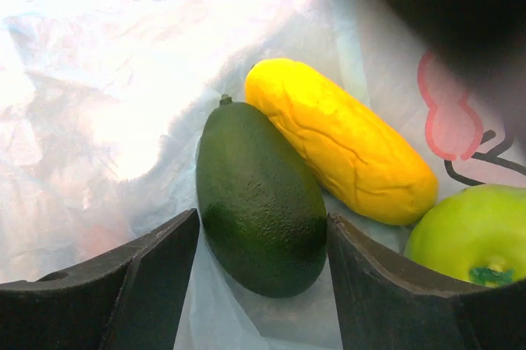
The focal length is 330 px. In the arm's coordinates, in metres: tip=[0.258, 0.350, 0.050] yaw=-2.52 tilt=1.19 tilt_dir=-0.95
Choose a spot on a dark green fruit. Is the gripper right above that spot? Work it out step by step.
Dark green fruit: at (261, 198)
Where the gripper would land: (260, 218)
Gap right in the picture ≈ 0.002 m
Gap up in the picture ≈ 0.004 m
Picture right, in the arm's axes = (cos(yaw), sin(yaw)) = (cos(-2.52), sin(-2.52)) = (-0.813, -0.582)
Picture up, in the arm's axes = (-sin(yaw), cos(yaw)) = (0.582, -0.813)
Move = gap right × picture right + gap up × picture up = 0.002 × (-0.813, -0.582) + 0.004 × (0.582, -0.813) = (0.001, -0.004) m
New position = tip + move = (0.258, 0.350) + (0.001, -0.004) = (0.259, 0.346) m
Distance to move = √(0.001² + (-0.004)²) = 0.004 m
Lined up (within 0.02 m)? 0.004 < 0.02, so yes
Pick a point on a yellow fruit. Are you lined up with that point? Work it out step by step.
Yellow fruit: at (341, 142)
Where the gripper would land: (260, 218)
Gap right in the picture ≈ 0.037 m
Gap up in the picture ≈ 0.031 m
Picture right, in the arm's axes = (cos(yaw), sin(yaw)) = (cos(-2.52), sin(-2.52)) = (-0.813, -0.582)
Picture up, in the arm's axes = (-sin(yaw), cos(yaw)) = (0.582, -0.813)
Move = gap right × picture right + gap up × picture up = 0.037 × (-0.813, -0.582) + 0.031 × (0.582, -0.813) = (-0.012, -0.047) m
New position = tip + move = (0.258, 0.350) + (-0.012, -0.047) = (0.246, 0.303) m
Distance to move = √((-0.012)² + (-0.047)²) = 0.049 m
Lined up (within 0.02 m)? 0.049 ≥ 0.02, so no
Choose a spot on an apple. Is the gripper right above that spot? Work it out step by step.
Apple: at (492, 232)
Where the gripper would land: (260, 218)
Gap right in the picture ≈ 0.089 m
Gap up in the picture ≈ -0.011 m
Picture right, in the arm's axes = (cos(yaw), sin(yaw)) = (cos(-2.52), sin(-2.52)) = (-0.813, -0.582)
Picture up, in the arm's axes = (-sin(yaw), cos(yaw)) = (0.582, -0.813)
Move = gap right × picture right + gap up × picture up = 0.089 × (-0.813, -0.582) + (-0.011) × (0.582, -0.813) = (-0.079, -0.043) m
New position = tip + move = (0.258, 0.350) + (-0.079, -0.043) = (0.179, 0.307) m
Distance to move = √((-0.079)² + (-0.043)²) = 0.090 m
Lined up (within 0.02 m)? 0.090 ≥ 0.02, so no
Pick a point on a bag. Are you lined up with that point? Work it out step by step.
Bag: at (47, 113)
Where the gripper would land: (260, 218)
Gap right in the picture ≈ -0.139 m
Gap up in the picture ≈ 0.075 m
Picture right, in the arm's axes = (cos(yaw), sin(yaw)) = (cos(-2.52), sin(-2.52)) = (-0.813, -0.582)
Picture up, in the arm's axes = (-sin(yaw), cos(yaw)) = (0.582, -0.813)
Move = gap right × picture right + gap up × picture up = -0.139 × (-0.813, -0.582) + 0.075 × (0.582, -0.813) = (0.157, 0.020) m
New position = tip + move = (0.258, 0.350) + (0.157, 0.020) = (0.415, 0.370) m
Distance to move = √(0.157² + 0.020²) = 0.158 m
Lined up (within 0.02 m)? 0.158 ≥ 0.02, so no
